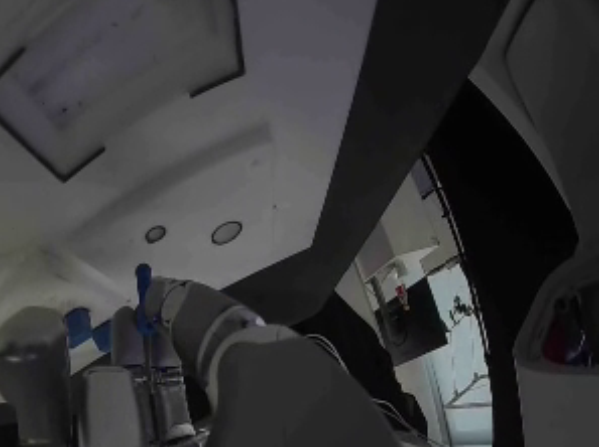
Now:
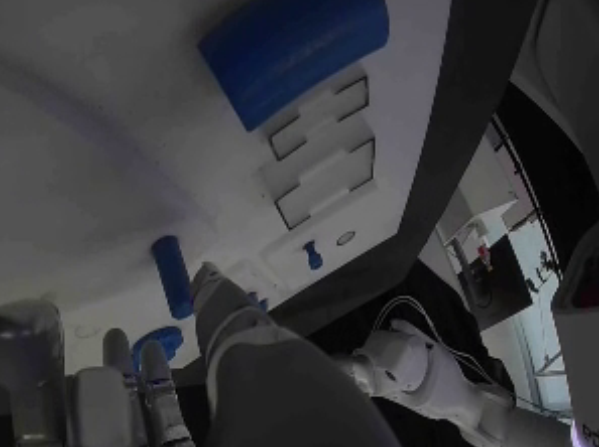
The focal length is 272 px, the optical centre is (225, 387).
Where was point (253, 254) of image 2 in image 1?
[50, 246]
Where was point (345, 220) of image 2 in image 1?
[220, 198]
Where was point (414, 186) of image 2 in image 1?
[340, 169]
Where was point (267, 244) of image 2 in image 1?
[71, 228]
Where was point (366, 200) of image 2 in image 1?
[255, 165]
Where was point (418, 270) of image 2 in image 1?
[334, 304]
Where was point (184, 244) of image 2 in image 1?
out of view
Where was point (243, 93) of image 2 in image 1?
moved
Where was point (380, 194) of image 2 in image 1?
[282, 162]
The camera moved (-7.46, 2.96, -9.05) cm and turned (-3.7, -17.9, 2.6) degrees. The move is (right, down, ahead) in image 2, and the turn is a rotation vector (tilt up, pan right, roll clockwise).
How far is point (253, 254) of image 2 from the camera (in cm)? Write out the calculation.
Match in image 1: (50, 246)
Lens distortion: too large to triangulate
Depth ~ 22.0 cm
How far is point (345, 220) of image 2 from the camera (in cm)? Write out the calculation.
Match in image 1: (220, 198)
Lens distortion: too large to triangulate
Depth ~ 21.5 cm
